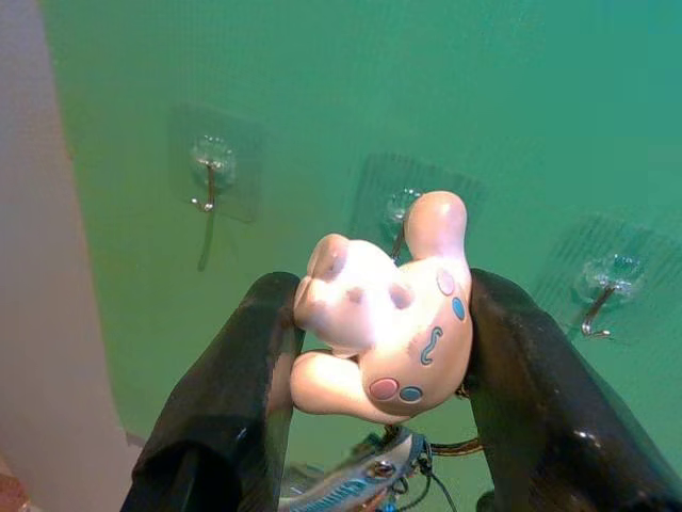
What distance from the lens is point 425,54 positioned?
0.172 meters

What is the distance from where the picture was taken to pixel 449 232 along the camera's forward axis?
0.294 ft

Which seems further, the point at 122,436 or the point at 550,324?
the point at 122,436

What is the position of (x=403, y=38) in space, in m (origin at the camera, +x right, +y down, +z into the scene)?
(0.023, -0.085, 0.171)

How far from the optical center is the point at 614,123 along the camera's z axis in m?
0.164

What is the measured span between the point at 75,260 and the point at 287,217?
18.7cm

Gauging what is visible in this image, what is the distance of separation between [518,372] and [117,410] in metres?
0.440

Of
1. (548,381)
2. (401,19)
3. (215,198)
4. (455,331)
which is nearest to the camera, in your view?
(548,381)

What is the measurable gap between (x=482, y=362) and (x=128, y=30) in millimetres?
216

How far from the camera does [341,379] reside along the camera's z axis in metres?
0.084

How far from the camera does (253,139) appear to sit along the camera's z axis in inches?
8.37

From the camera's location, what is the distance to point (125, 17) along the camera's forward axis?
0.659 ft

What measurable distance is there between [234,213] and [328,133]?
0.074 meters

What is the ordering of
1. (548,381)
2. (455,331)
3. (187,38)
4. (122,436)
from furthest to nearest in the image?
(122,436), (187,38), (455,331), (548,381)

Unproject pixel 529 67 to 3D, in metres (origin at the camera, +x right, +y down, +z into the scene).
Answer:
(0.070, -0.070, 0.163)

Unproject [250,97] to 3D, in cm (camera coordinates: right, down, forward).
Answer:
(-4.4, -7.3, 20.2)

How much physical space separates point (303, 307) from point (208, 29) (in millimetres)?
163

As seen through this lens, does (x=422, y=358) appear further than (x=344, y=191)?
No

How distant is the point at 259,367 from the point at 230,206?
18.3 cm

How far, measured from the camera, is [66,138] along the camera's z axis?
25.0 centimetres

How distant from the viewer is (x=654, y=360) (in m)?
0.208

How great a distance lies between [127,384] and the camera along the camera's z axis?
378mm

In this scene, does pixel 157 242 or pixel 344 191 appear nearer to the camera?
pixel 344 191
